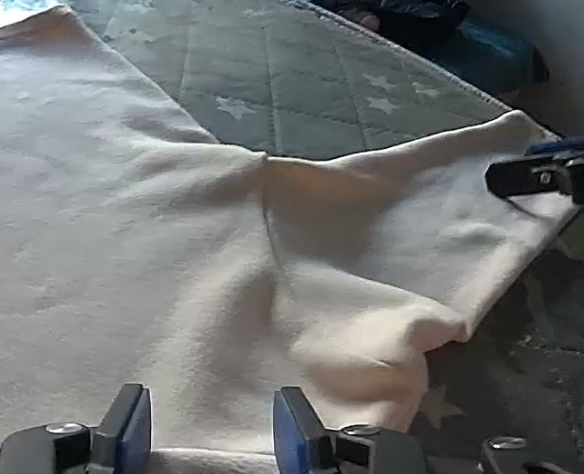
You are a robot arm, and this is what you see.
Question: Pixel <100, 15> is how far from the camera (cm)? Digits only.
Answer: 43.1

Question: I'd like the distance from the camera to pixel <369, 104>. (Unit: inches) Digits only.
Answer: 15.9

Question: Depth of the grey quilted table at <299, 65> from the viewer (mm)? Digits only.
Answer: 431

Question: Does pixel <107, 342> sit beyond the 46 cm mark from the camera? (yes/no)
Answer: no

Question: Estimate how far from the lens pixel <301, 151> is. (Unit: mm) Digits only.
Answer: 333

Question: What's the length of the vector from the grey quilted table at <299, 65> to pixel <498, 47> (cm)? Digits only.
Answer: 145.9

